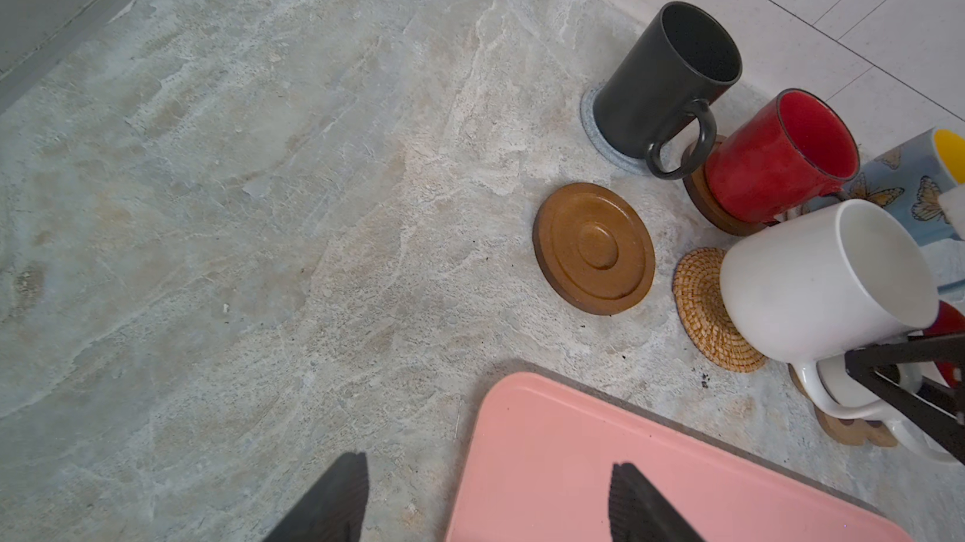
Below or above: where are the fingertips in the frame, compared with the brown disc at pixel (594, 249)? The fingertips appear below the brown disc at pixel (594, 249) in the frame.
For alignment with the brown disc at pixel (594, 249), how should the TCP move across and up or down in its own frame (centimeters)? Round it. In the gripper's frame, pointing the fingers straight at the brown disc at pixel (594, 249) calls for a shift of 9 cm to the right and 7 cm down.
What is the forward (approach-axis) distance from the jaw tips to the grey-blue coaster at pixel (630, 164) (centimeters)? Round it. 32 cm.
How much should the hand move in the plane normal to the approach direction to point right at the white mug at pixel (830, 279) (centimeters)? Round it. The in-plane displacement from the gripper axis to the white mug at pixel (830, 279) amounts to 22 cm to the right and 4 cm down.
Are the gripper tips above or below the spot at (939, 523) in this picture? The gripper tips appear above the spot at (939, 523) in the picture.
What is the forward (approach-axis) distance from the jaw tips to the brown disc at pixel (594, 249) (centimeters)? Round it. 24 cm.
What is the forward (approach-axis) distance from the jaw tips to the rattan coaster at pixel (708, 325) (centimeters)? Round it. 21 cm.
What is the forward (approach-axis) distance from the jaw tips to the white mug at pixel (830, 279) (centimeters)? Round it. 15 cm.
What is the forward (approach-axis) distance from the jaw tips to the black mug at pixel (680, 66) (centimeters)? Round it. 27 cm.
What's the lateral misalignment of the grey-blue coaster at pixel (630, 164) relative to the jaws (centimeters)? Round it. Roughly 14 cm to the right for the grey-blue coaster at pixel (630, 164).
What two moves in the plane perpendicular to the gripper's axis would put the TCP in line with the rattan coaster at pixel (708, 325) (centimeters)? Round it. The sideways and vertical offset from the gripper's axis to the rattan coaster at pixel (708, 325) is 20 cm to the right and 12 cm down.
